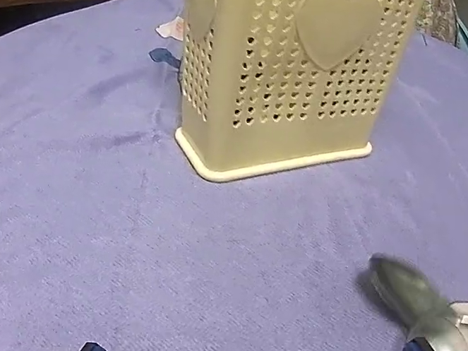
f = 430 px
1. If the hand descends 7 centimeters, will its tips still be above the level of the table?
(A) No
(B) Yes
(A)
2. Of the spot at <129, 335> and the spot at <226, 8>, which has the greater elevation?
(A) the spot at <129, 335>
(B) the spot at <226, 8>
(B)
